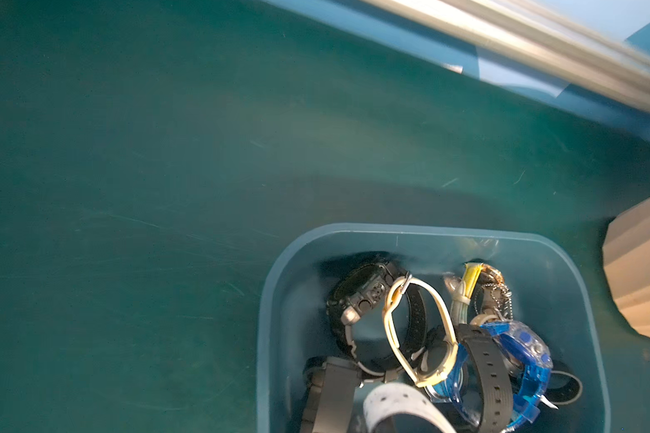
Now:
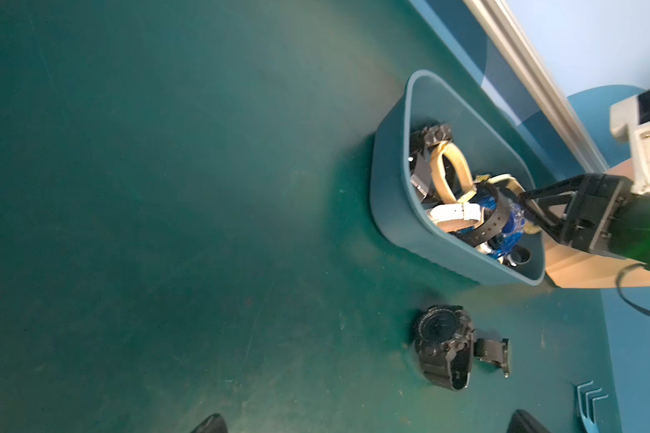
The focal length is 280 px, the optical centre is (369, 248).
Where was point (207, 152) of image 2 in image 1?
out of view
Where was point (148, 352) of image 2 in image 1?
out of view
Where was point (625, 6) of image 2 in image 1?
out of view
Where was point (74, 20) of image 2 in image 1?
out of view
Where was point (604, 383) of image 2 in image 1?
out of view
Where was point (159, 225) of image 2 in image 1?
out of view
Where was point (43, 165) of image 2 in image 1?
out of view
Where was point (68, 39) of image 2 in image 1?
out of view
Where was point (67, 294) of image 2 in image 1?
out of view
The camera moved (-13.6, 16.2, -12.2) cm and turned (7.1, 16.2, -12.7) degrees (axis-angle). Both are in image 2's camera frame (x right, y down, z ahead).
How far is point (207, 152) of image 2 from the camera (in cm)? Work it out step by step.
Match in image 1: out of view, so can't triangulate
Depth by eye: about 19.0 cm
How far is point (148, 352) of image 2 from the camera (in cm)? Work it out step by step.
Match in image 1: out of view, so can't triangulate
Depth by eye: about 15.1 cm
